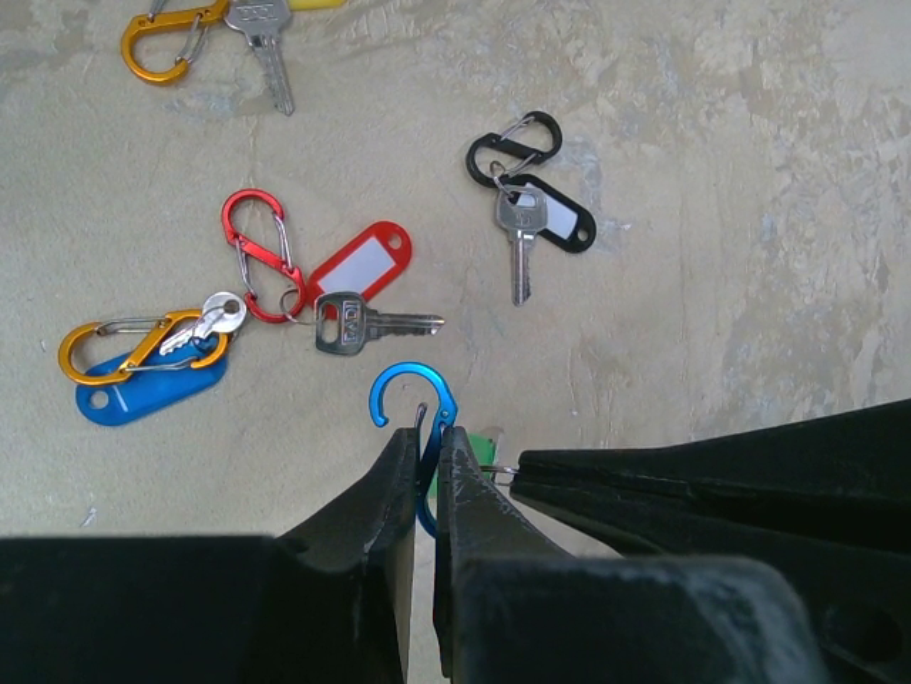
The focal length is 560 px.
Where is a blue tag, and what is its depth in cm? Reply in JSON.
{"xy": [111, 405], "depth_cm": 18.7}
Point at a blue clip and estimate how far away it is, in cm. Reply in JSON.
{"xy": [444, 419], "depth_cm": 14.4}
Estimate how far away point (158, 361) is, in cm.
19.1
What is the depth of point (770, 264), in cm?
30.4
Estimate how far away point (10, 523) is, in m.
0.176
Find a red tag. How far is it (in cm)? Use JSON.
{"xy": [375, 257], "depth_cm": 22.1}
